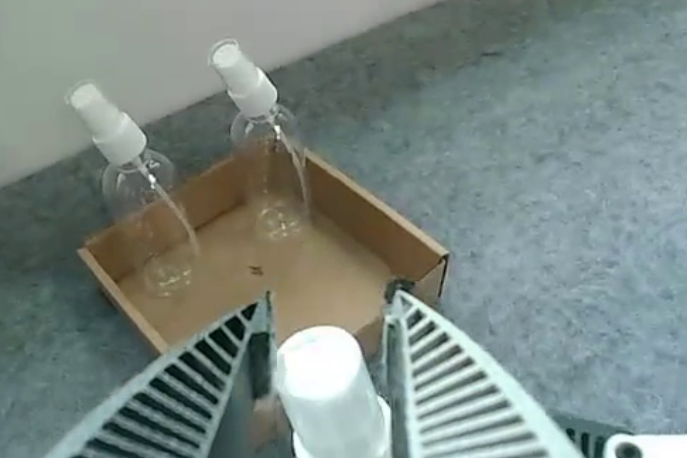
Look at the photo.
**Question:** The bottle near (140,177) is the destination. Which way should the cardboard box near (330,280) be pushed: left or right?
**Answer:** left

**Question:** The white cap near (119,136) is fixed in place; which horizontal direction should the cardboard box near (330,280) be shifted to reach it?
**Answer:** left

**Question:** Is the white cap near (119,136) skinnier than 4 cm? Answer yes or no.
**Answer:** yes

